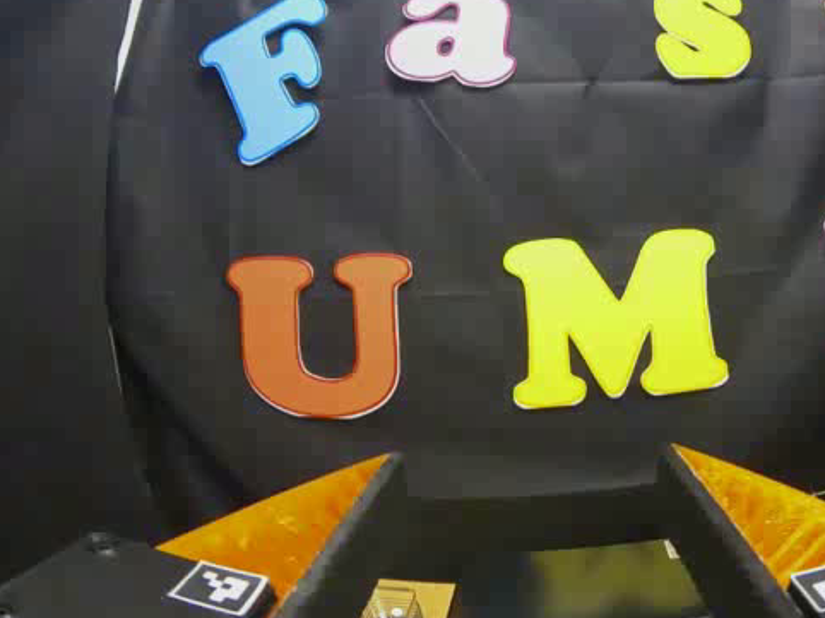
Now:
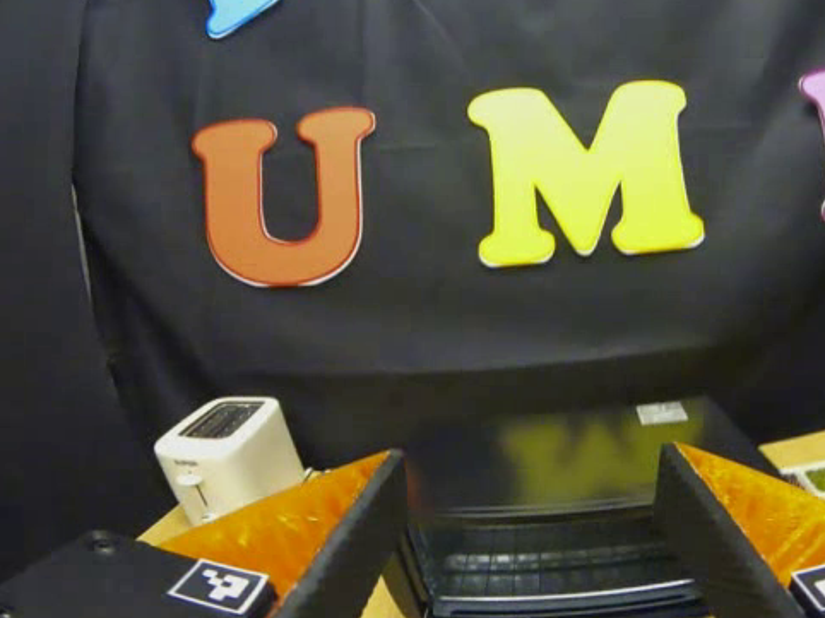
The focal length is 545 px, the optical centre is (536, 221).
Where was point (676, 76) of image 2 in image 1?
[706, 222]
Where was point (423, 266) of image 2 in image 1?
[459, 406]
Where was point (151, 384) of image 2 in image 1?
[186, 488]
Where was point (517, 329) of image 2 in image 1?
[548, 462]
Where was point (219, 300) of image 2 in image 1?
[257, 421]
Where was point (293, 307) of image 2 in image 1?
[332, 436]
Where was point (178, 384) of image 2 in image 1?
[213, 490]
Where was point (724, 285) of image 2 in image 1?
[744, 417]
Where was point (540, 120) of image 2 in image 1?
[573, 271]
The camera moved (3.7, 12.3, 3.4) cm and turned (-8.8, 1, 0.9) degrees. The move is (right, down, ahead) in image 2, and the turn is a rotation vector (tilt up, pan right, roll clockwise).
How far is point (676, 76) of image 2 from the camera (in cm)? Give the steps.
Same point in image 1: (706, 222)
Lens distortion: too large to triangulate
Depth by eye ≈ 81.2 cm
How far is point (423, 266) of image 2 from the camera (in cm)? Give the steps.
Same point in image 1: (459, 406)
Lens distortion: too large to triangulate
Depth by eye ≈ 76.8 cm
